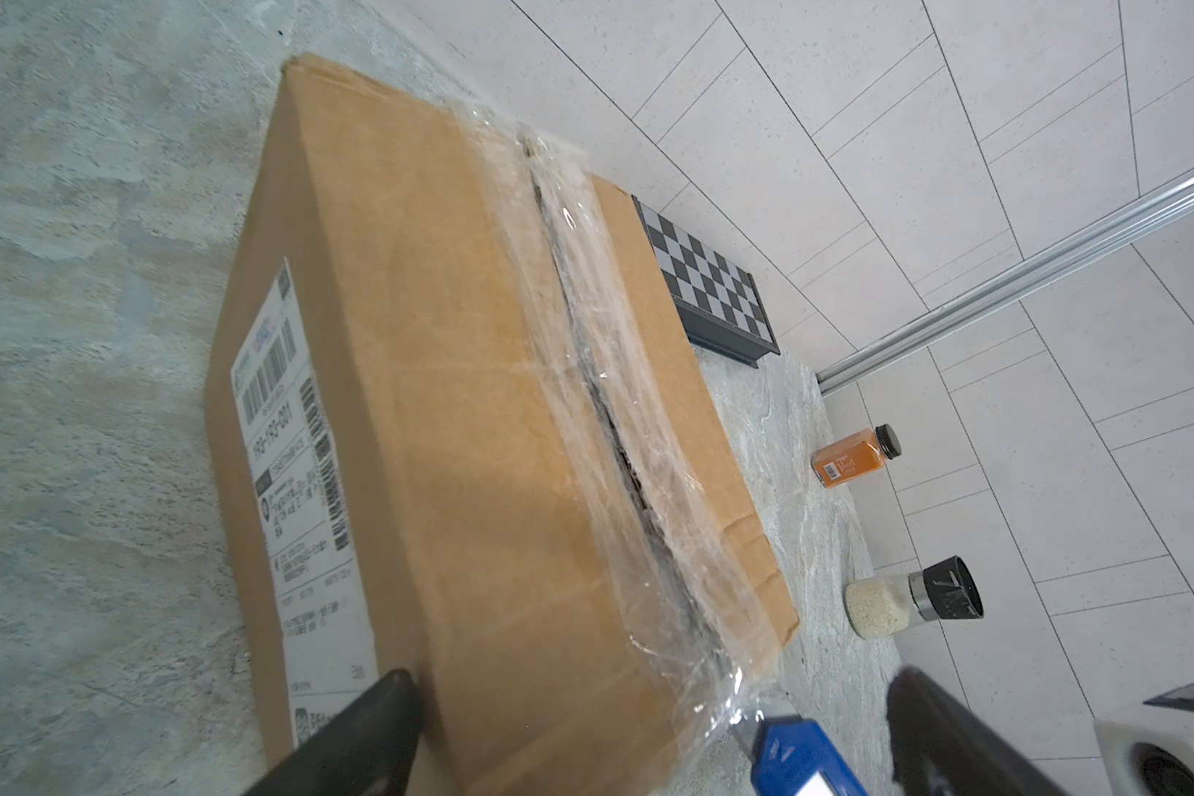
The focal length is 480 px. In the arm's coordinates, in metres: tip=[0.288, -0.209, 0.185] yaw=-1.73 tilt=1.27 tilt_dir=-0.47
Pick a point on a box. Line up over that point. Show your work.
Box: at (422, 554)
Going straight down, the gripper lands at: (587, 710)
Error right in the picture ≈ -0.042 m
Error up in the picture ≈ 0.022 m
Picture right, in the arm's axes = (cos(yaw), sin(yaw)) = (cos(-1.73), sin(-1.73)) = (-0.159, -0.987)
Picture up, in the arm's axes = (-sin(yaw), cos(yaw)) = (0.987, -0.159)
Move = error right × picture right + error up × picture up = -0.042 × (-0.159, -0.987) + 0.022 × (0.987, -0.159) = (0.028, 0.038) m
New position = tip + move = (0.288, -0.209) + (0.028, 0.038) = (0.316, -0.171) m
Length of the move = √(0.028² + 0.038²) = 0.047 m
Lined up before moving (within 0.02 m)? 0.047 ≥ 0.02, so no
